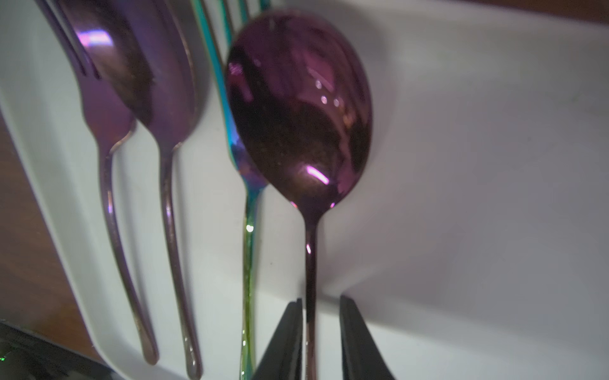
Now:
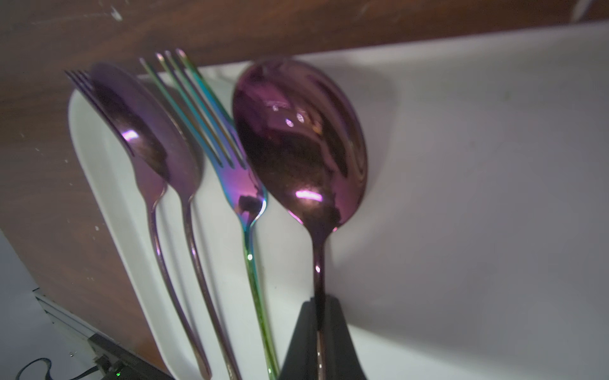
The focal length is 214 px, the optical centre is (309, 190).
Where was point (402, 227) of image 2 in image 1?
[423, 202]
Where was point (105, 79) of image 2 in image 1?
out of view
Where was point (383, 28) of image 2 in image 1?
out of view
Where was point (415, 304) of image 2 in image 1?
[413, 278]
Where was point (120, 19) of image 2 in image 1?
out of view
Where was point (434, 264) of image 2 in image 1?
[443, 241]
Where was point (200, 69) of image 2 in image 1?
out of view
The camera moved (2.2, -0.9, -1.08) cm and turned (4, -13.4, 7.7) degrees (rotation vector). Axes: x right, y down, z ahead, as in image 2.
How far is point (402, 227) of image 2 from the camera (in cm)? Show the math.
Same point in image 1: (423, 202)
Lens distortion: small
With the camera's turn undone = (423, 202) rotated by (-4, 13.4, -7.7) degrees = (500, 199)
Parallax in x = 500 - 402 = 98 px
Pixels from centre = 500 - 309 = 191 px
Depth = (focal length × move right - pixels from centre × move ahead) / parallax = (214 × 2.2 - 191 × (-1.08)) / 98 = (470.8 - (-206.28)) / 98 = 677.08 / 98 = 6.9 cm
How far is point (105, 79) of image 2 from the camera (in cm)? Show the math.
Same point in image 1: out of view, so can't triangulate
Estimated depth ≈ 7.8 cm
